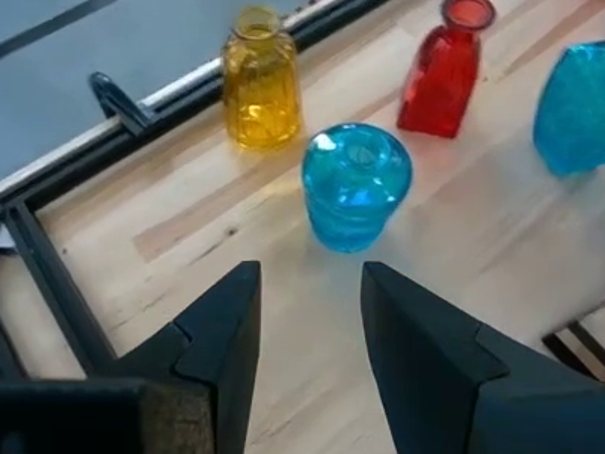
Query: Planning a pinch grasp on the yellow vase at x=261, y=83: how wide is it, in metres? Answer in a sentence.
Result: Measured across, the yellow vase at x=261, y=83 comes to 0.053 metres.
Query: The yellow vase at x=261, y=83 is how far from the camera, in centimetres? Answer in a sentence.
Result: The yellow vase at x=261, y=83 lies at roughly 35.1 centimetres from the camera.
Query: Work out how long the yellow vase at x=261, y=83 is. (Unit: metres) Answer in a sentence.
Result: The true length of the yellow vase at x=261, y=83, not its pixel size, is 0.110 metres.
